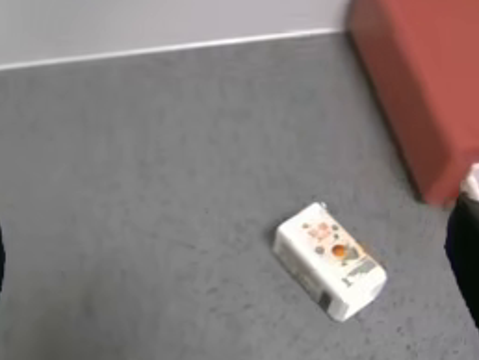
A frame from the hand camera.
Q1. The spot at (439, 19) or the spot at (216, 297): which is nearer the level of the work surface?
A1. spot at (216, 297)

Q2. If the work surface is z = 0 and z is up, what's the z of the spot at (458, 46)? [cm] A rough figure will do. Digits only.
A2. 7

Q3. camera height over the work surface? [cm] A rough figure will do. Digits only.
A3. 43

